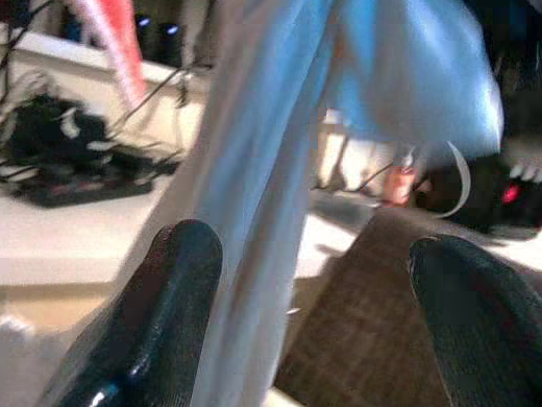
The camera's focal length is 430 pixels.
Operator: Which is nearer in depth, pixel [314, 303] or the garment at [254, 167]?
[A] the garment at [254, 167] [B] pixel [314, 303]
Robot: A
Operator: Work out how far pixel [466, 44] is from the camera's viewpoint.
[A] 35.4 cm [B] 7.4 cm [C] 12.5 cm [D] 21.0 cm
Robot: C
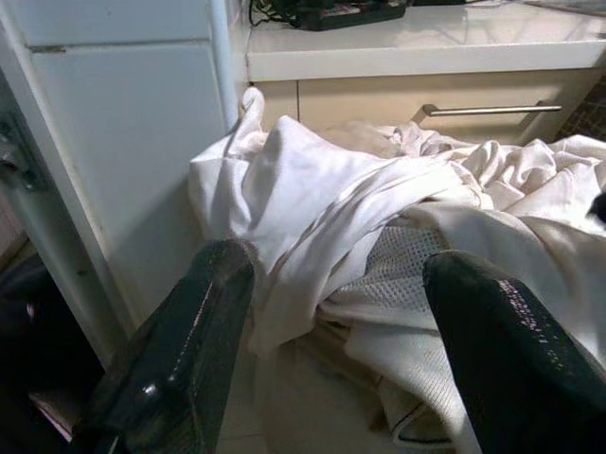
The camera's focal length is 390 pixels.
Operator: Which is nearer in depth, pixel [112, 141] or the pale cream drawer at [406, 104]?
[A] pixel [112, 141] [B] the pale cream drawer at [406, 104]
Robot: A
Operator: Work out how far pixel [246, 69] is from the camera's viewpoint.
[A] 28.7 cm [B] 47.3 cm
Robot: B
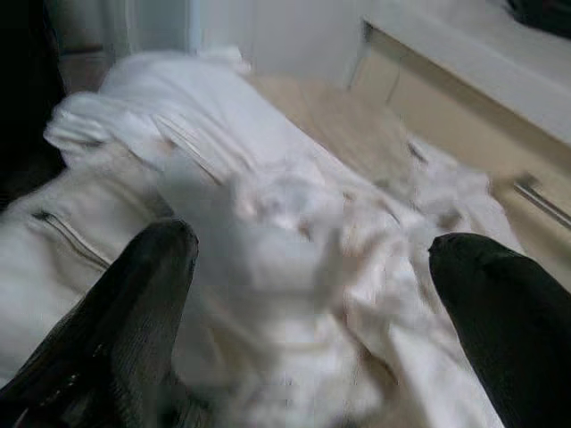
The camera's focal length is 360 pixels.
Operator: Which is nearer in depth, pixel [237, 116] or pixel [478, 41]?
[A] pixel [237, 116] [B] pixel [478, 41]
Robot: A
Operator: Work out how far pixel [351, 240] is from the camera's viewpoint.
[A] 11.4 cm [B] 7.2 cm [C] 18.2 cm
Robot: C
